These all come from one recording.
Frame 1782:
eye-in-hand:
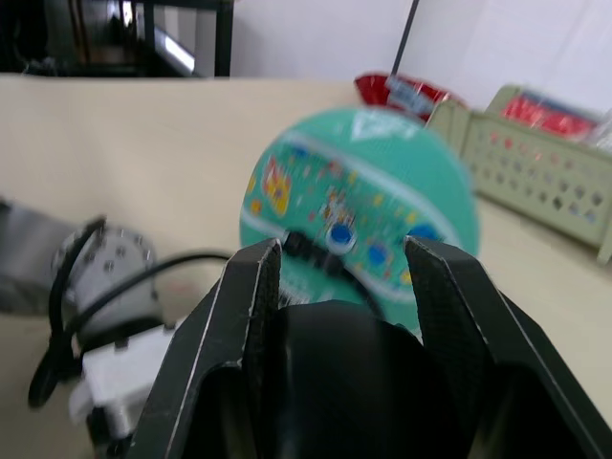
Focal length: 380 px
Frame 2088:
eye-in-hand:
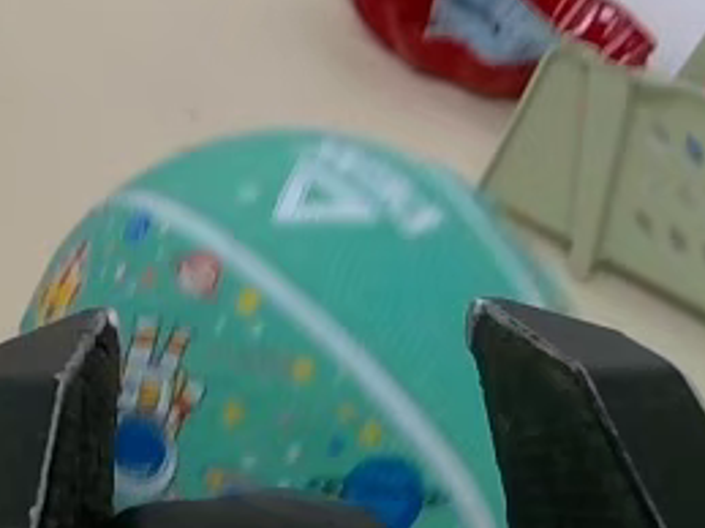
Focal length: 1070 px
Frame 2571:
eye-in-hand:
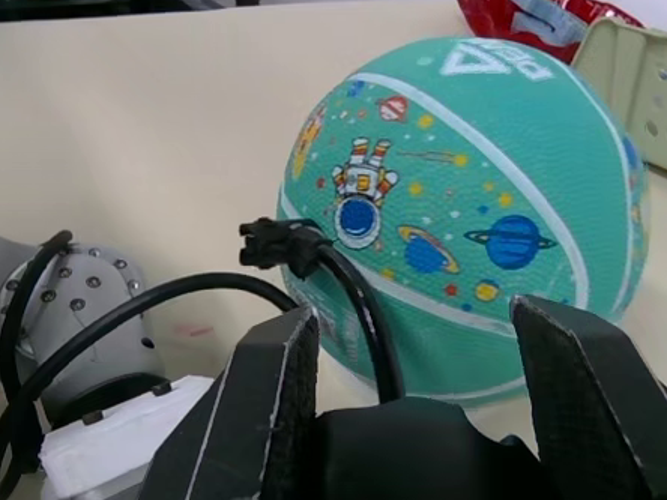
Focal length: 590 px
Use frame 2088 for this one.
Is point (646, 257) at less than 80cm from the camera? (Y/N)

Y

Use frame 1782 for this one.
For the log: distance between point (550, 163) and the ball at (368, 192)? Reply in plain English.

About 36.1cm.

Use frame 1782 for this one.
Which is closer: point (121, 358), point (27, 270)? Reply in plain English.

Point (121, 358) sits closer.

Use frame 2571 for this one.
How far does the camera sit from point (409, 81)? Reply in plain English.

22.8cm or so.

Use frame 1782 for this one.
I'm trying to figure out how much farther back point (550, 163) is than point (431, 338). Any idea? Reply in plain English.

It's 36.9cm deeper.

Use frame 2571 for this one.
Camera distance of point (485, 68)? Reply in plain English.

It's about 22.6cm away.

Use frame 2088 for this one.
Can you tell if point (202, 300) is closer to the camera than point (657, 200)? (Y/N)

Y

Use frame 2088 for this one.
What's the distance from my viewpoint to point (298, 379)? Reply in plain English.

That's 24.5cm.

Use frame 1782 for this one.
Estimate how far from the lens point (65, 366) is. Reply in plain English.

About 19.6cm from the camera.

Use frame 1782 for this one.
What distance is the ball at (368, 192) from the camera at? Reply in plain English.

The camera is 20.6cm from the ball at (368, 192).

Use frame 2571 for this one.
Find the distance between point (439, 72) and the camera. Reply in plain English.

Maybe 22.7cm.

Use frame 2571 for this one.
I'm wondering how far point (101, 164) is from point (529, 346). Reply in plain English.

About 42.8cm apart.

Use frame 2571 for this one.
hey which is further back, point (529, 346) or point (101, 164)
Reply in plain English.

That would be point (101, 164).

